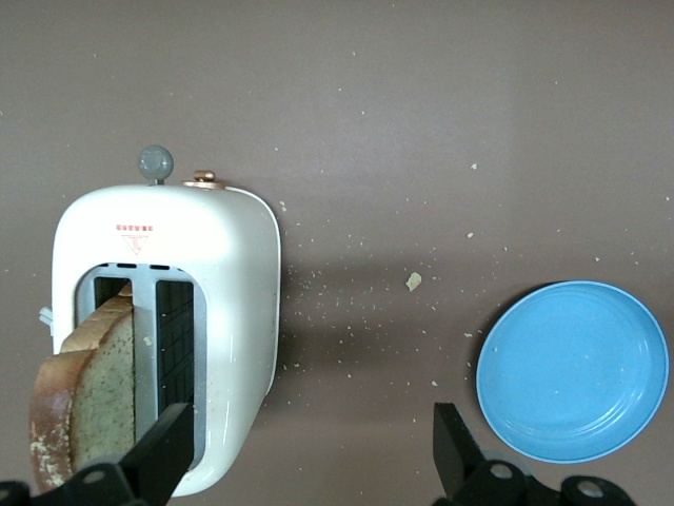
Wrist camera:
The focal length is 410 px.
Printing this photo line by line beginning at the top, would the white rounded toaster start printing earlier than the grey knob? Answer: no
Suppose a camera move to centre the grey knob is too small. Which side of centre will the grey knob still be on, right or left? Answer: left
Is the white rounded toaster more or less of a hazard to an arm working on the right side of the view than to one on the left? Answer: less
